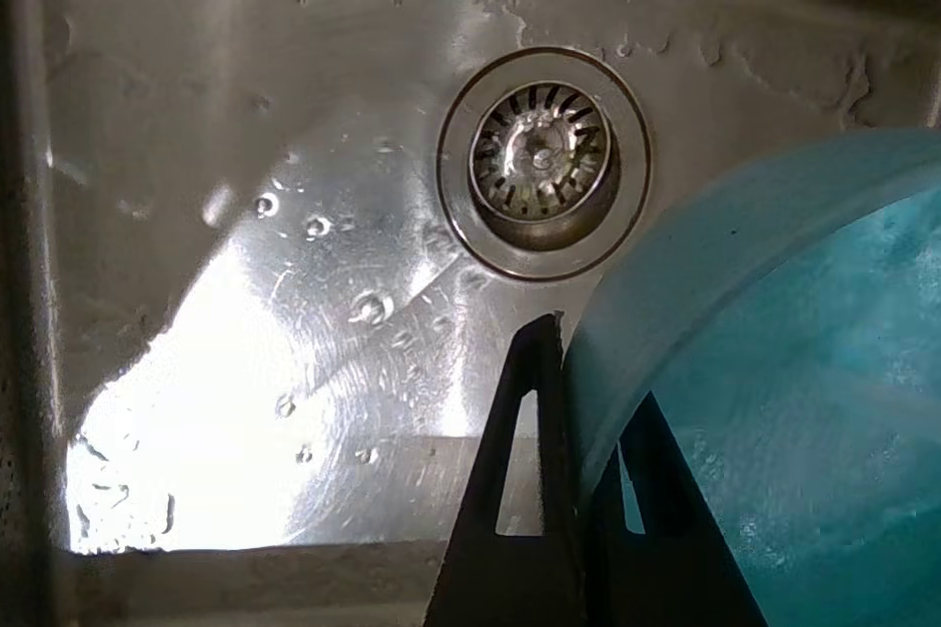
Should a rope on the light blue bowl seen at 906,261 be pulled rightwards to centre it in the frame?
no
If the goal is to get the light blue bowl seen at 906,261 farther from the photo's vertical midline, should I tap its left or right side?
left
